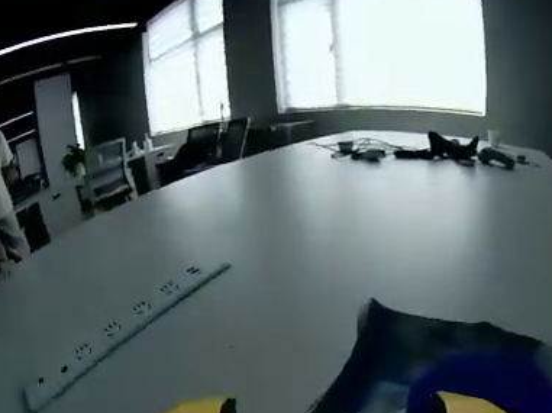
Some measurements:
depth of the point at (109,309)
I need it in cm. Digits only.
31.2
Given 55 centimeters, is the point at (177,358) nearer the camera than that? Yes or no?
Yes
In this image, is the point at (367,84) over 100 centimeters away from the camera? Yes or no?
Yes
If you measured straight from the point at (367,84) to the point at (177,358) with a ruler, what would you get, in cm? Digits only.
239.2
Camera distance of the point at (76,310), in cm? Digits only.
31.8
